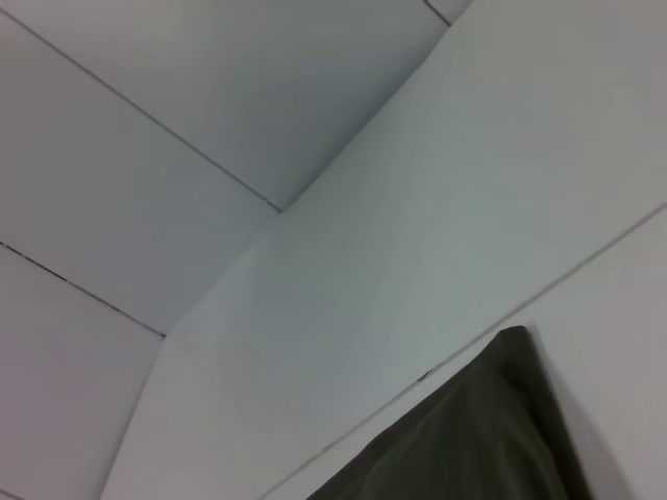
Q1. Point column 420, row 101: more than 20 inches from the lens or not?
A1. Yes.

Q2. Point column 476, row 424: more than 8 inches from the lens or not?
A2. Yes.

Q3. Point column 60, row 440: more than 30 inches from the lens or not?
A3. Yes.

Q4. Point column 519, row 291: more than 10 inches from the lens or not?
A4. Yes.

